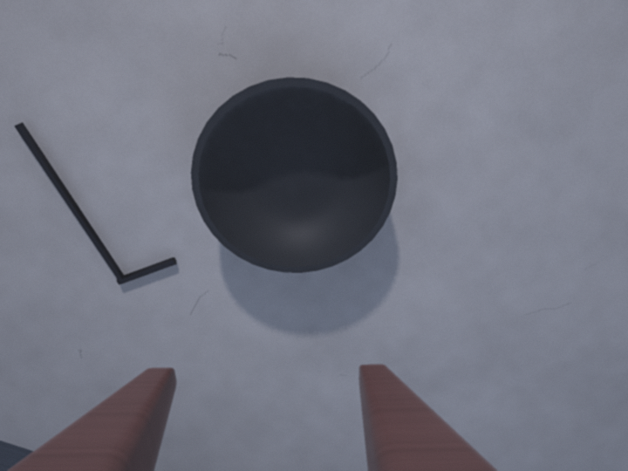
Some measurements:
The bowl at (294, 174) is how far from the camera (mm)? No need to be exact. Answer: Depth: 210 mm.
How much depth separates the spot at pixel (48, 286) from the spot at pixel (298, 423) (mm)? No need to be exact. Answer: About 46 mm.
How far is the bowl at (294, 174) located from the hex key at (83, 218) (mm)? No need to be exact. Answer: I'd say 99 mm.
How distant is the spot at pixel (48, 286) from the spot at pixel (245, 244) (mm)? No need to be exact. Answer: That's roughly 109 mm.
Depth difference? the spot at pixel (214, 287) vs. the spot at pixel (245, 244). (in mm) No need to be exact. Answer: About 33 mm.
